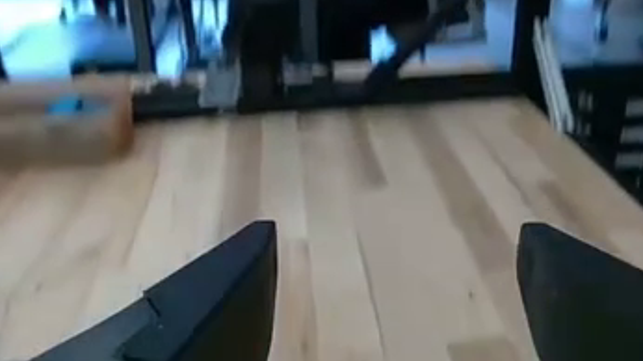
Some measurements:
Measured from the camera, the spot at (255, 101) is 79cm away.
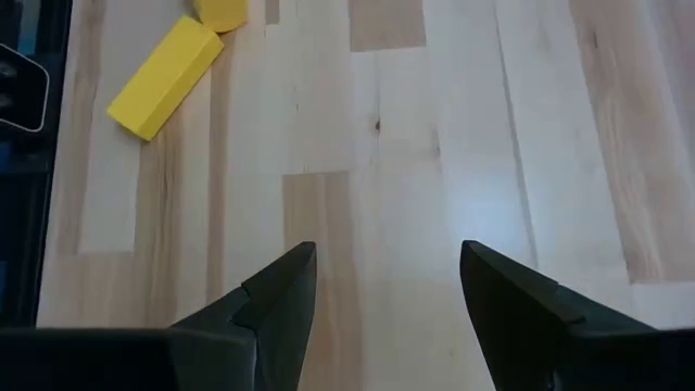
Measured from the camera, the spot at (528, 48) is 21cm away.
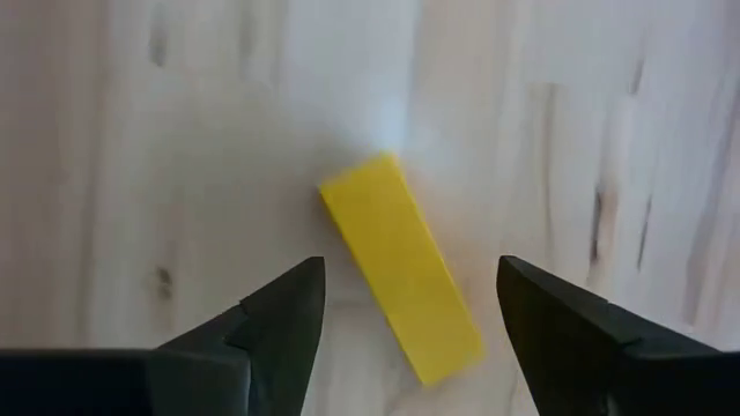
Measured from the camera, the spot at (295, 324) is 8cm away.
